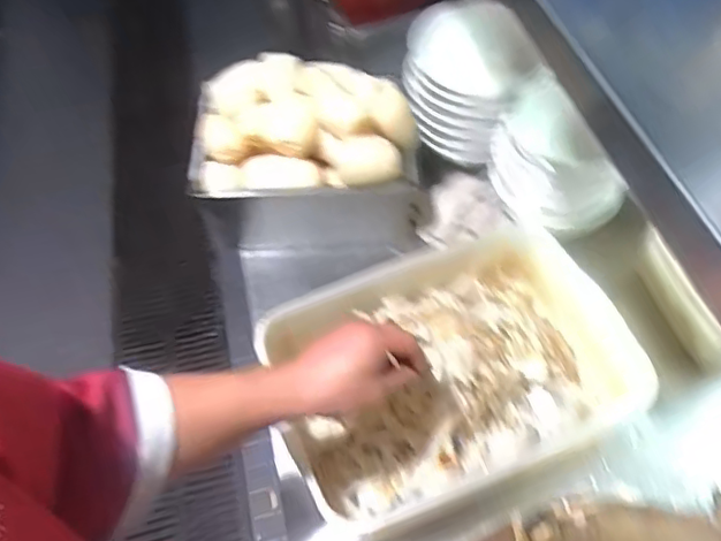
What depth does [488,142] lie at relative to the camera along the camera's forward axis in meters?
0.943

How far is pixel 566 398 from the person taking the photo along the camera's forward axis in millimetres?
758

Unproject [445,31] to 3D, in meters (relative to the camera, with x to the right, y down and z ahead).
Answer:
(0.130, -0.363, 1.009)

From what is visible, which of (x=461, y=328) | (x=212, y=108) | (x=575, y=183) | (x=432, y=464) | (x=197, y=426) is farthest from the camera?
(x=212, y=108)

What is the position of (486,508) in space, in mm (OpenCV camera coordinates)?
(138, 257, 724)

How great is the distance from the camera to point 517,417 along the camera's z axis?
732mm

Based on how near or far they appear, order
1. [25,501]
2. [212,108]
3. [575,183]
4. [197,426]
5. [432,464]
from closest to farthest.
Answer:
[25,501], [197,426], [432,464], [575,183], [212,108]

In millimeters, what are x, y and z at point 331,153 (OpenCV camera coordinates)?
(-37, -155, 888)

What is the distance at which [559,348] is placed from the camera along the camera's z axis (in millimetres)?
814

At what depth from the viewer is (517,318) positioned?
0.809 metres

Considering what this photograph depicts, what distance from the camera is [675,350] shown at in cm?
95.2

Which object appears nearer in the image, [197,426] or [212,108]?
[197,426]

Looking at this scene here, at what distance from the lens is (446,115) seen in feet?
3.124

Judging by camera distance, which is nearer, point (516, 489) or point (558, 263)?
point (516, 489)

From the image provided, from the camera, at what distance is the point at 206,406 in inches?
20.43

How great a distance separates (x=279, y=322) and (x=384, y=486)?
0.723 feet

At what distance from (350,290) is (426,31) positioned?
1.517 feet

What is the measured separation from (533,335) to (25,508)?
0.611m

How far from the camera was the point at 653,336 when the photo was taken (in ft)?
3.229

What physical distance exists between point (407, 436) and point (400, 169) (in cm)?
34.9

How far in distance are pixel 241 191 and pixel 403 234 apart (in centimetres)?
26.3

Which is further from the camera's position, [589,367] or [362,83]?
[362,83]

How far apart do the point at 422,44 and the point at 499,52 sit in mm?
117
